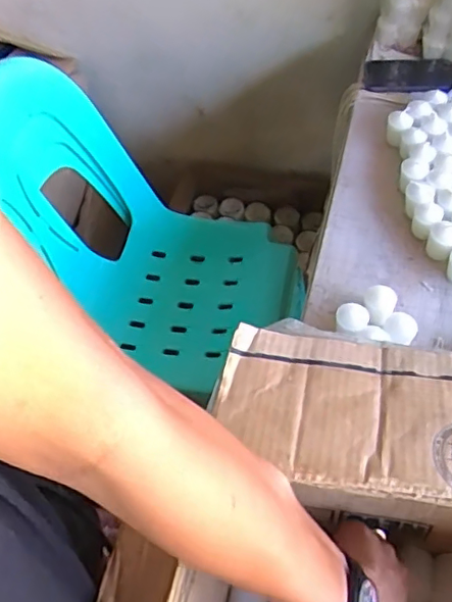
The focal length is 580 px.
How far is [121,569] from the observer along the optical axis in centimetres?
36.9

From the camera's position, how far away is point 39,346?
211mm

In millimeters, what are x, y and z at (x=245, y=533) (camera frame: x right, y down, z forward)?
(10, 109, 277)

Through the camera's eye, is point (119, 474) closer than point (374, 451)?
Yes

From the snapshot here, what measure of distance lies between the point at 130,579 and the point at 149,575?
0.015 metres

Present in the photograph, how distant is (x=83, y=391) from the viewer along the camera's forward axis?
225 millimetres

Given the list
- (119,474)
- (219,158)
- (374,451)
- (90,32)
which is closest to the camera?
(119,474)

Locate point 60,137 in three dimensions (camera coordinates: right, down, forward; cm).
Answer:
(-28.0, -28.0, 101.6)

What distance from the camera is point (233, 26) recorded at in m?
1.248

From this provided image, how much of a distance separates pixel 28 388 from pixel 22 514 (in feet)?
0.321

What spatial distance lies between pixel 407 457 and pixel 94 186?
0.902 metres

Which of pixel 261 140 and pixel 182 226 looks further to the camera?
pixel 261 140

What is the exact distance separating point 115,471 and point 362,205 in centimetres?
68.6

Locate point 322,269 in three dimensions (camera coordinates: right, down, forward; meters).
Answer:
(0.134, -0.043, 0.796)

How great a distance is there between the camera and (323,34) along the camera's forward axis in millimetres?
1139

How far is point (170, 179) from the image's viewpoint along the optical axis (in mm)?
1668

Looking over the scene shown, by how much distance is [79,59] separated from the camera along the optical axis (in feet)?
4.772

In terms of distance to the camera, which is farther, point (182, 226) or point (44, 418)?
point (182, 226)

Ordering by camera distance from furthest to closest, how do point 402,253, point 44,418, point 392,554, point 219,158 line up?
point 219,158 → point 402,253 → point 392,554 → point 44,418

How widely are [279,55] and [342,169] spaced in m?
0.487

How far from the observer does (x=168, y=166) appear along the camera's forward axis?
5.379ft

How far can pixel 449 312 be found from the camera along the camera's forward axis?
2.458ft

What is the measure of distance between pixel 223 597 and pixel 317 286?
401 millimetres
